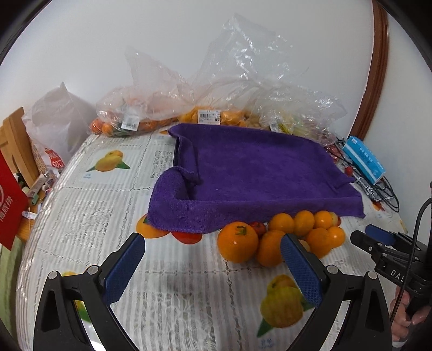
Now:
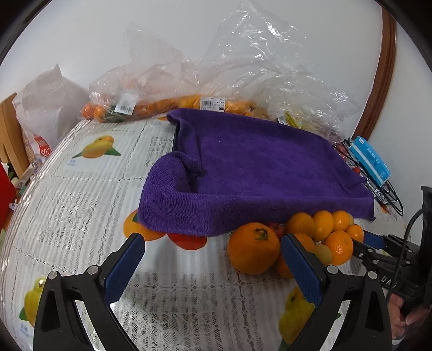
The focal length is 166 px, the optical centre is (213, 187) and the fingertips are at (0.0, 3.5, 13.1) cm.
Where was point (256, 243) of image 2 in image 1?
[237, 238]
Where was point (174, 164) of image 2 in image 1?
[174, 176]
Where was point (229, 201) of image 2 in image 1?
[216, 205]
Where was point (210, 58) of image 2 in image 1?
[203, 77]
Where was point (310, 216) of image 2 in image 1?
[290, 216]
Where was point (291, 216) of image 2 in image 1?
[273, 217]
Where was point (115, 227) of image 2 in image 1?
[129, 228]
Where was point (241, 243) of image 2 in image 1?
[226, 237]
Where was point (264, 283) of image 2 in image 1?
[248, 270]
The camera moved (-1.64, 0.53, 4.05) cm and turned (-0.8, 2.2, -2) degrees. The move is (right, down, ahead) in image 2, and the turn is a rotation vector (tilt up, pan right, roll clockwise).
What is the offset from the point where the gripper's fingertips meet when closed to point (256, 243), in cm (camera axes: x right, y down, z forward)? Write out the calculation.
Match in image 1: (237, 238)
Lens distortion: too large to triangulate
Depth by eye ~ 11.5 cm
Right of the camera ~ 3.2 cm
Down from the camera ~ 4.1 cm
Offset = (right, down, depth) - fingertips = (3.2, 4.1, 11.5) - (0.0, 3.5, 13.1) = (3.2, 0.6, -1.6) cm
Would the fingertips close on that exact spot? maybe
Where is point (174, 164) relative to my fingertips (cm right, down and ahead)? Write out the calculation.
Match in image 1: (174, 176)
Lens distortion: small
With the camera's turn undone = (174, 176) rotated by (0.8, -2.2, 2) degrees = (168, 172)
Disparity in y = 172 - 164 = 8 px, too small to triangulate
Depth by eye ~ 15.6 cm
Right of the camera ~ -3.8 cm
Down from the camera ~ -2.3 cm
Offset = (right, down, depth) - fingertips = (-3.8, -2.3, 15.6) - (0.0, 3.5, 13.1) = (-3.8, -5.8, 2.5) cm
Would the fingertips close on that exact spot? no
